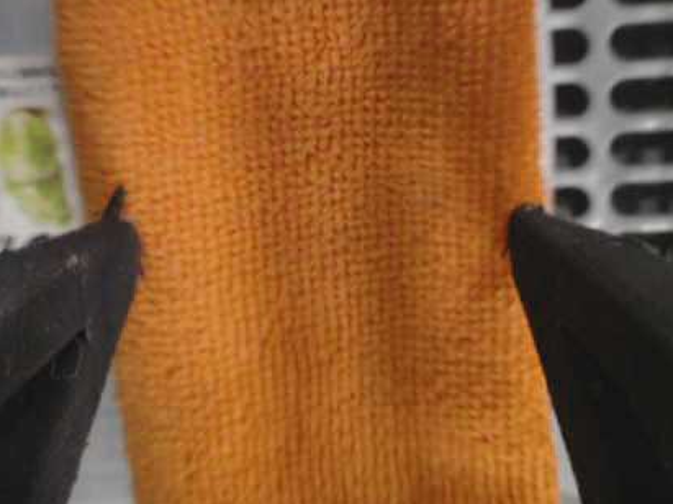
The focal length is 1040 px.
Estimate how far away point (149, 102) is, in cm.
16.0
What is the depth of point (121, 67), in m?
0.15
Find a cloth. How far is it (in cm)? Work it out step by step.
Position in the image: (315, 164)
Opposite edges: (84, 180), (537, 168)
Apparent size = √((537 − 84)² + (180 − 168)²) = 453 px
Actual size ≈ 7.4 cm
Depth = focal length × actual size / apparent size = 1040 × 7.4 / 453 = 17.0 cm
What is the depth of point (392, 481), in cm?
16.6
